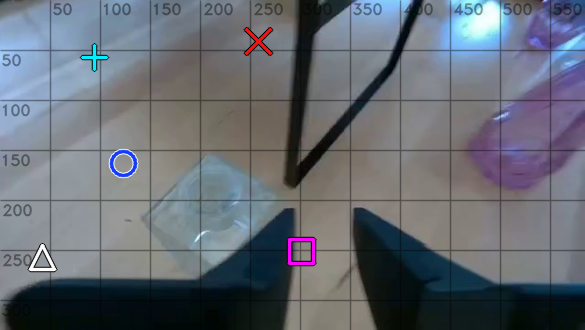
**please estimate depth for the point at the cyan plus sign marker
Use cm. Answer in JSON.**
{"estimate_cm": 29.9}

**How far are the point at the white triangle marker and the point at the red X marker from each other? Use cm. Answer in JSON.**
{"estimate_cm": 28.3}

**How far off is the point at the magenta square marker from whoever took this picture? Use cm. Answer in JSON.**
{"estimate_cm": 21.3}

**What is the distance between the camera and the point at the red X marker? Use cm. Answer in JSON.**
{"estimate_cm": 34.1}

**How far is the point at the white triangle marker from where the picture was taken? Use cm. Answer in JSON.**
{"estimate_cm": 19.3}

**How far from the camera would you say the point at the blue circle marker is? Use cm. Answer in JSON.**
{"estimate_cm": 23.7}

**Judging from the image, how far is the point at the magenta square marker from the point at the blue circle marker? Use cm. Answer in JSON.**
{"estimate_cm": 15.9}

